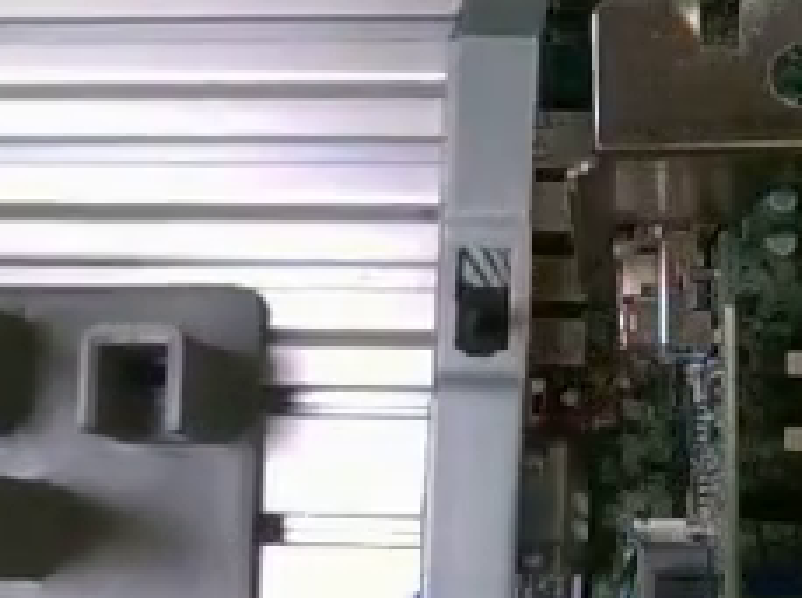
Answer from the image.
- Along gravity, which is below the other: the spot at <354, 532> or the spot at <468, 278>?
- the spot at <354, 532>
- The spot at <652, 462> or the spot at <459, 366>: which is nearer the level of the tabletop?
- the spot at <652, 462>
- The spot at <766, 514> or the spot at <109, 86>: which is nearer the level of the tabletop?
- the spot at <109, 86>
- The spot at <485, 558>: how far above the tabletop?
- ~174 mm
